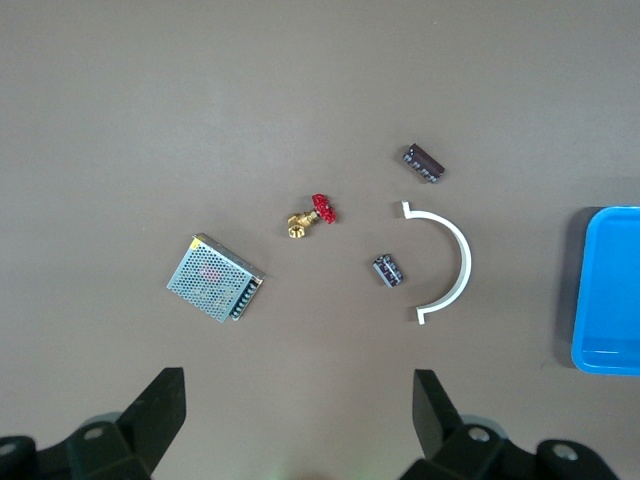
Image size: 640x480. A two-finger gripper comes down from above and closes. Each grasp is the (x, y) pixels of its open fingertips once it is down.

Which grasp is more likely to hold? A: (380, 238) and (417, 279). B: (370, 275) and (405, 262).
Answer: B

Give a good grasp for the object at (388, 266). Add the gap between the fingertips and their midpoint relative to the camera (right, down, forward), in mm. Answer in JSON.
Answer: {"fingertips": [[375, 277], [399, 260]], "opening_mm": 48, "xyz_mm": [103, 39, 625]}

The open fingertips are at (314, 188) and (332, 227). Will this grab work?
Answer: Yes

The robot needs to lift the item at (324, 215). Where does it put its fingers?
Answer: [[313, 213], [335, 201]]

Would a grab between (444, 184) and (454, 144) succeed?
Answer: No

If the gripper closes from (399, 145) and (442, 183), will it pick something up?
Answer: Yes

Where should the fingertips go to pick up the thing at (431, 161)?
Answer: [[411, 176], [432, 150]]

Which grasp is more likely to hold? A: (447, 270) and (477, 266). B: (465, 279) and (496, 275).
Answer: A

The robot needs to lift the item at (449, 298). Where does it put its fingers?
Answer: [[453, 256], [473, 253]]

